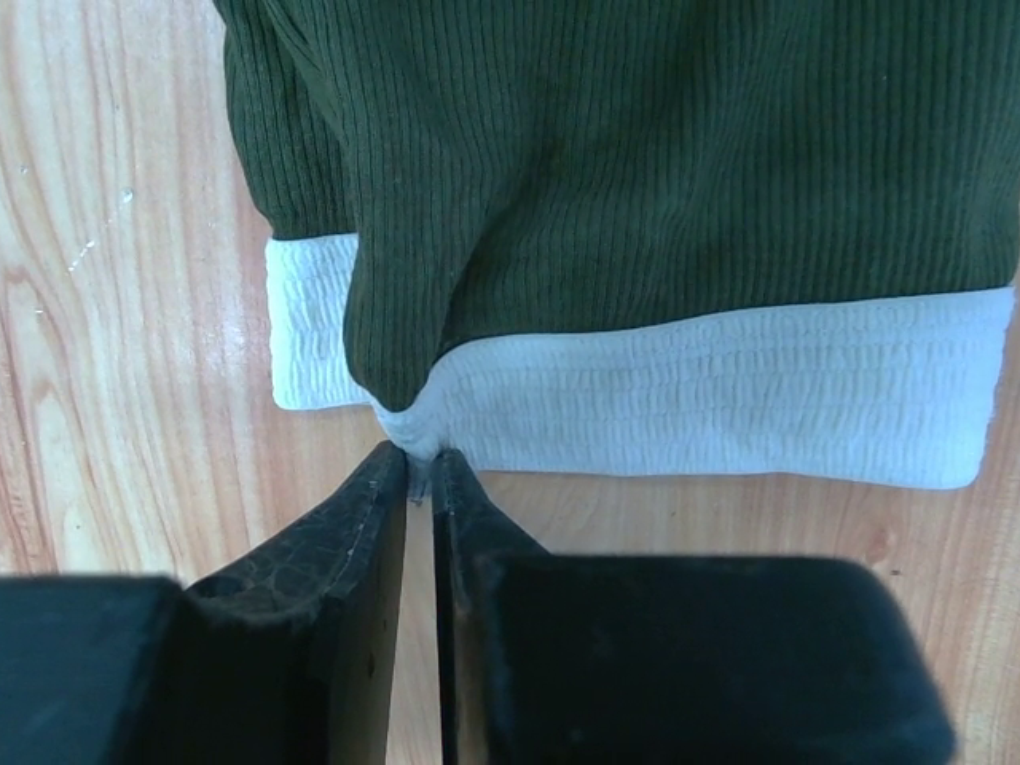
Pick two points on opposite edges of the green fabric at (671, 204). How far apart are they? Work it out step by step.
Actual size ≈ 14.0 cm
Endpoints: (257, 204), (1017, 204)
Size in pixels = 1017 - 257 = 760 px
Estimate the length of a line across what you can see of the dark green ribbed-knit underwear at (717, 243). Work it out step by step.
Actual size ≈ 14.1 cm
Endpoints: (270, 243), (1019, 243)
Size in pixels = 1019 - 270 = 749 px
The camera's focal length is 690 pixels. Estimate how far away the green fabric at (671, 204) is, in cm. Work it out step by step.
Depth = focal length * actual size / size in pixels = 690 * 14.0 / 760 = 12.7 cm
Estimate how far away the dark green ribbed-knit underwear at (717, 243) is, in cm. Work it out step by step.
Depth = focal length * actual size / size in pixels = 690 * 14.1 / 749 = 13.0 cm
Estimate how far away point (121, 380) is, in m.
0.147
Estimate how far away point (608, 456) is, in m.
0.146
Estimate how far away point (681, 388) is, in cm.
13.8
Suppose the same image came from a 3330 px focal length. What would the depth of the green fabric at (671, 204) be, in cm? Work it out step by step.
Depth = focal length * actual size / size in pixels = 3330 * 14.0 / 760 = 61.3 cm
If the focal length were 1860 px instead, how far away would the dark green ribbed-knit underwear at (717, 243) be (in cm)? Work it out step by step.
Depth = focal length * actual size / size in pixels = 1860 * 14.1 / 749 = 35.0 cm
